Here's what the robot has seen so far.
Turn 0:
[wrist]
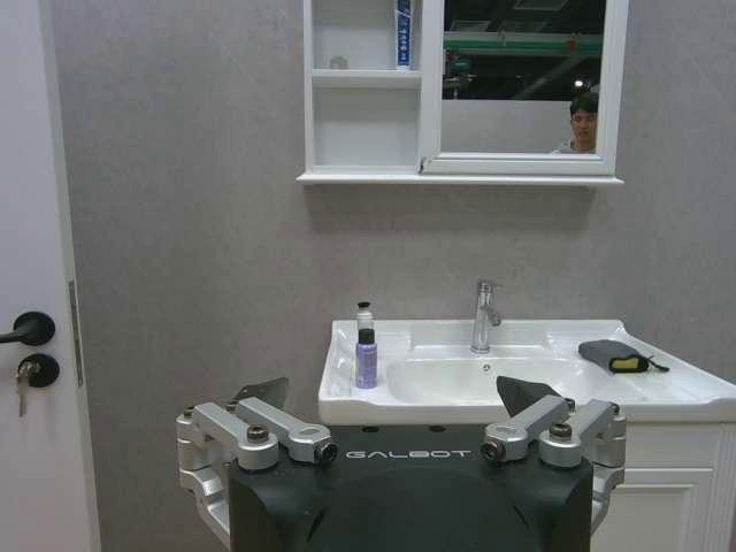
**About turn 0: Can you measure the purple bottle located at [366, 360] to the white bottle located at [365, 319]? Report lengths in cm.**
16.7

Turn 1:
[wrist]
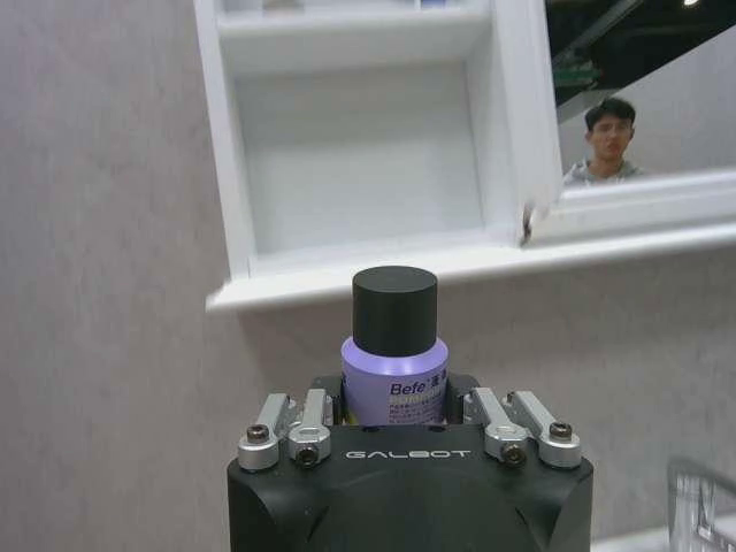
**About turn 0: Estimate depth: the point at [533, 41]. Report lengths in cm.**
107.5

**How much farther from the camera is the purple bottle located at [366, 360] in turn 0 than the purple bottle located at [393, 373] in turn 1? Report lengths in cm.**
76.2

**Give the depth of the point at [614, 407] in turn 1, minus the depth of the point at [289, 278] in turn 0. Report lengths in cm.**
-66.2

